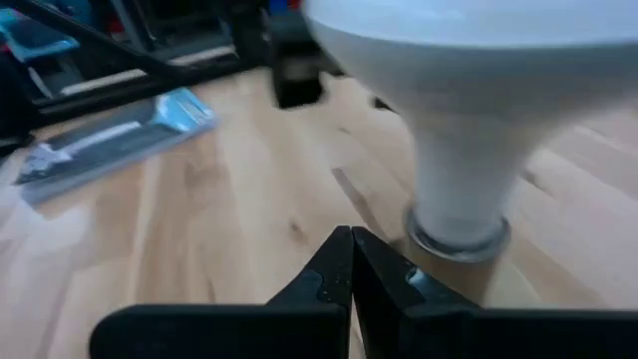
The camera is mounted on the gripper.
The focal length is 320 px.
1. How far from the camera would you say the spot at pixel (225,294) is?
0.211 m
2. Tell me how far into the scene the spot at pixel (39,297) sits, measured from the camera.
0.233 m
3. Give me the range from the camera to the spot at pixel (248,308).
0.035 m
4. Distance from camera: which is greater, the spot at pixel (546,210) or the spot at pixel (1,126)?
The spot at pixel (1,126)
5. Check whether the spot at pixel (345,250) lies at a greater depth than the spot at pixel (515,203). (yes/no)
No
6. Work out how far the spot at pixel (248,308) is from the spot at pixel (546,210).
0.246 m
